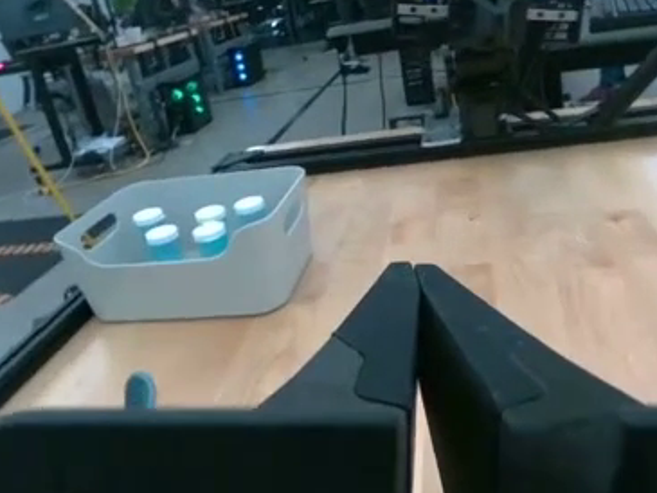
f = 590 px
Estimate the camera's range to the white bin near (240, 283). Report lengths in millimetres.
Somewhere near 451 millimetres.

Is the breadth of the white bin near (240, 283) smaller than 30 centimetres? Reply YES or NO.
YES.

